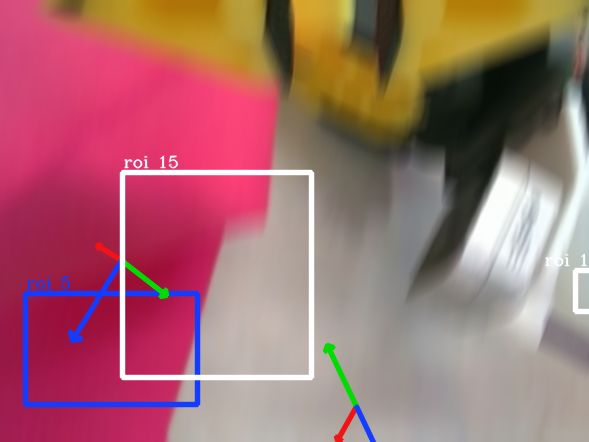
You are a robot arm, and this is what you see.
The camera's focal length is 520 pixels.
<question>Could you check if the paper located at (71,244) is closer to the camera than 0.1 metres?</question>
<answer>no</answer>
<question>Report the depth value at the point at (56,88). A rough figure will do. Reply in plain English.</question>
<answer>The point at (56,88) has a depth from the camera of 0.14 metres.</answer>
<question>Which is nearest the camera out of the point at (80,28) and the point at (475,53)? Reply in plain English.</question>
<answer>Of the point at (80,28) and the point at (475,53), the lower depth value goes to the point at (475,53).</answer>
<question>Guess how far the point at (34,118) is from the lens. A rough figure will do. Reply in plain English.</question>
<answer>From the lens, the point at (34,118) is about 0.13 metres away.</answer>
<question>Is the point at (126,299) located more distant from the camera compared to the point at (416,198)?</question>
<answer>no</answer>
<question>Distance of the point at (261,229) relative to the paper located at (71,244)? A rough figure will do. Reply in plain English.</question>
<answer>A straight line from the paper located at (71,244) to the point at (261,229) would be 0.06 metres long.</answer>
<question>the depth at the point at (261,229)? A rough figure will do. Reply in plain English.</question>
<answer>Along the camera's viewing axis, the point at (261,229) is 0.17 metres out.</answer>
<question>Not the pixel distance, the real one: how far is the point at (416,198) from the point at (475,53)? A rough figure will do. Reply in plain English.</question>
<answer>The direct distance between the point at (416,198) and the point at (475,53) works out to 0.17 metres.</answer>
